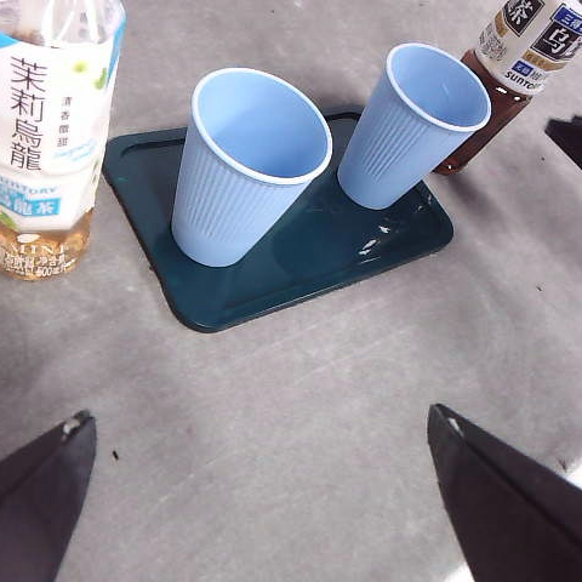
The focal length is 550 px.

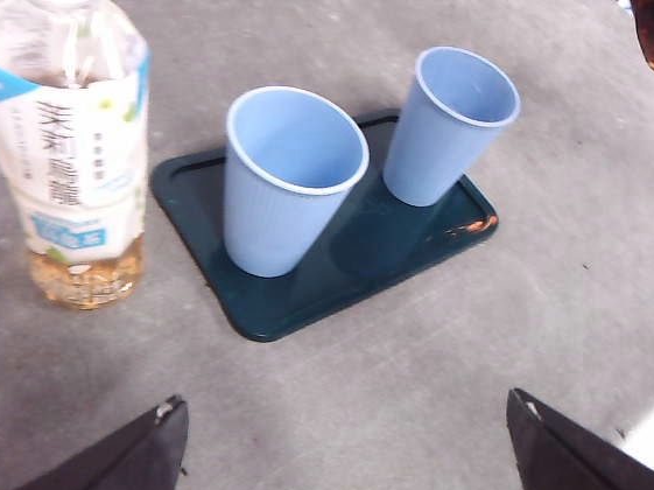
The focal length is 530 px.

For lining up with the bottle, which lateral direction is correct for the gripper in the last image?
left
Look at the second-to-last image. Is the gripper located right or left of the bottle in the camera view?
right
